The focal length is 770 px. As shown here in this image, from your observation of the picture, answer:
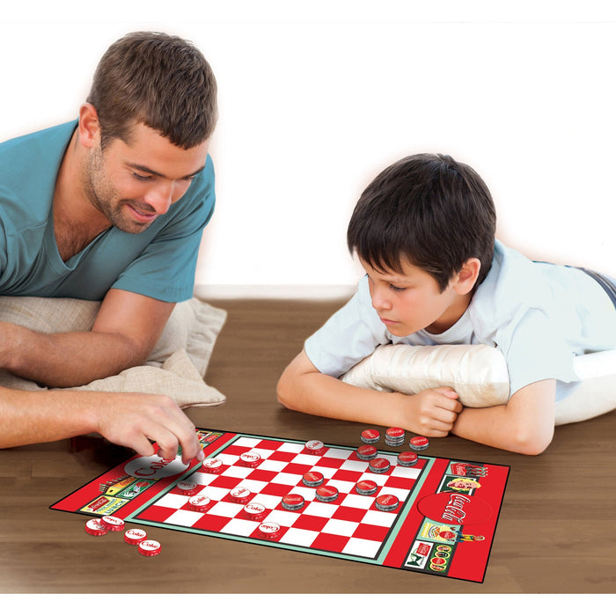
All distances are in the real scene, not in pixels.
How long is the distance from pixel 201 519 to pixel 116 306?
83cm

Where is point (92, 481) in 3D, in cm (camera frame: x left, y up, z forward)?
(40, -32, 144)

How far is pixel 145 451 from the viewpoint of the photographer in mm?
1385

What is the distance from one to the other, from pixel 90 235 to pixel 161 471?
71 centimetres

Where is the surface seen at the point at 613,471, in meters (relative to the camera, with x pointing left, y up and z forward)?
(-0.61, -0.32, 1.53)

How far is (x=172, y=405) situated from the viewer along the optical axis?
56.2 inches

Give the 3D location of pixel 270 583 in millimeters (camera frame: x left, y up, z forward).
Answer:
(54, -400, 1113)

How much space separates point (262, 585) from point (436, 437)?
0.66 meters

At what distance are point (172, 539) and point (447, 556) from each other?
0.43 metres

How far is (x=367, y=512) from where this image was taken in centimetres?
131

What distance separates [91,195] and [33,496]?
0.72 m

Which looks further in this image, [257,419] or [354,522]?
[257,419]

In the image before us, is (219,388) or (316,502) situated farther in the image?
(219,388)

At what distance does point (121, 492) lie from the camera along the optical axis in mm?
1384

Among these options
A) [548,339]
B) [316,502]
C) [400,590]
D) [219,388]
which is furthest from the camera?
[219,388]

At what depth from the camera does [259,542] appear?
122 cm

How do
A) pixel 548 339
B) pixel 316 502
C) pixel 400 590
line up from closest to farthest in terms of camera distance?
pixel 400 590 → pixel 316 502 → pixel 548 339

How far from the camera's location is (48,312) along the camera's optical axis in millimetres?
1917

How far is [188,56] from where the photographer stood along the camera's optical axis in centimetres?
164

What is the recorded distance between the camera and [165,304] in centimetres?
204

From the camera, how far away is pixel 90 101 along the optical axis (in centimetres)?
169

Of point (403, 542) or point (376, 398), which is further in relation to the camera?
point (376, 398)

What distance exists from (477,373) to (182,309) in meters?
1.21
